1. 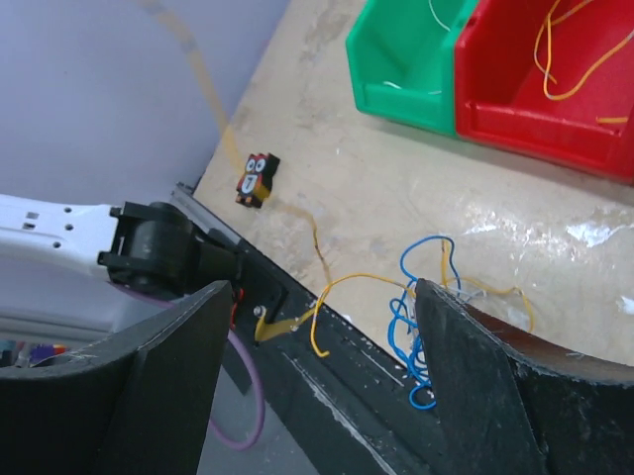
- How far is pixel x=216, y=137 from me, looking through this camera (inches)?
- The picture puts pixel x=216, y=137 at a depth of 27.2 inches.
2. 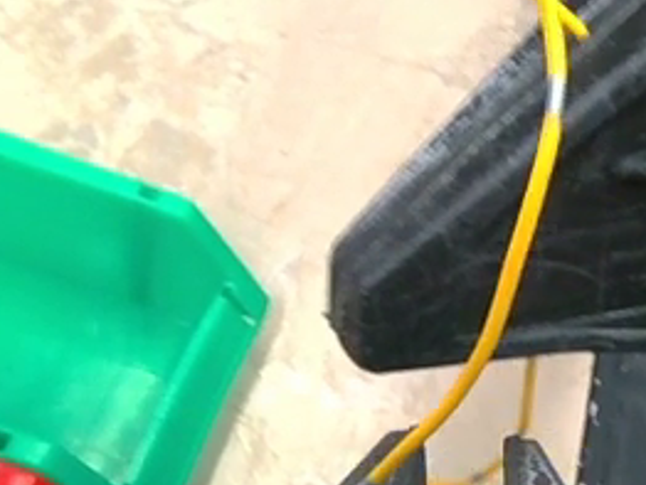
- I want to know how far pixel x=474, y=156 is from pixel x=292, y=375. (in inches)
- The distance from pixel x=474, y=156 to pixel x=292, y=375 is 13.7 inches.
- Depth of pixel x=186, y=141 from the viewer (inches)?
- The scene depth at pixel x=186, y=141 is 20.1 inches.
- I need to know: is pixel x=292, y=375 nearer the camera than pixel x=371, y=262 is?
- No
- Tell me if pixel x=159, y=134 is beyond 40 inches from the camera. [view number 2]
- No
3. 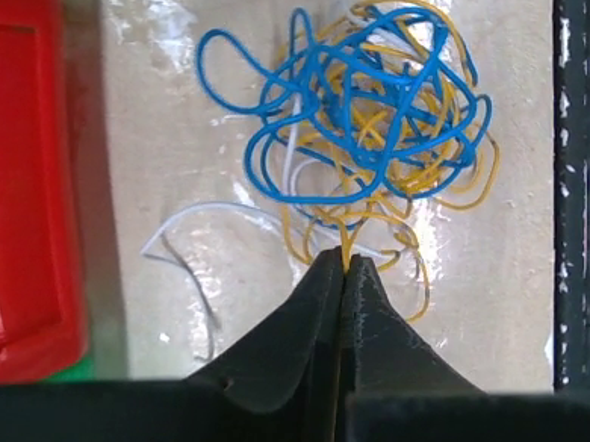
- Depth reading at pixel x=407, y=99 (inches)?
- The estimated depth of pixel x=407, y=99 from the camera is 7.5 inches.
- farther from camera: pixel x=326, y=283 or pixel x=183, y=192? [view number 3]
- Between pixel x=326, y=283 and pixel x=183, y=192, the object deeper in the scene is pixel x=183, y=192.
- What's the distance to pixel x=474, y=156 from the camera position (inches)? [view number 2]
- Pixel x=474, y=156 lies at roughly 4.3 inches from the camera.
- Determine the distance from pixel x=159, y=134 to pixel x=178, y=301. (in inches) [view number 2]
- The vector from pixel x=159, y=134 to pixel x=178, y=301 has a length of 4.3 inches.
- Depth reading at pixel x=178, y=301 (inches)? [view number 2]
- The range from the camera to pixel x=178, y=301 is 17.3 inches.
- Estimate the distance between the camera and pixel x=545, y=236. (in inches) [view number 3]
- Seen from the camera, pixel x=545, y=236 lies at a depth of 8.9 inches.
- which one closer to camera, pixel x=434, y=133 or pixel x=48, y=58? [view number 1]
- The nearer to the camera, of pixel x=434, y=133 and pixel x=48, y=58, is pixel x=434, y=133.
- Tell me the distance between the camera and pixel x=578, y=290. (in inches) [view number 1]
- From where the picture was taken, pixel x=578, y=290 is about 9.2 inches away.
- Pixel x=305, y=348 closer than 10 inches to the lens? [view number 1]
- No
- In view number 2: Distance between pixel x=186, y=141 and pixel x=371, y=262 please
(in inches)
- As the crow flies, pixel x=186, y=141 to pixel x=371, y=262 is 16.2 inches.
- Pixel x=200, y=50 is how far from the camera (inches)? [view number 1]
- Measured from the camera, pixel x=200, y=50 is 24.7 inches away.
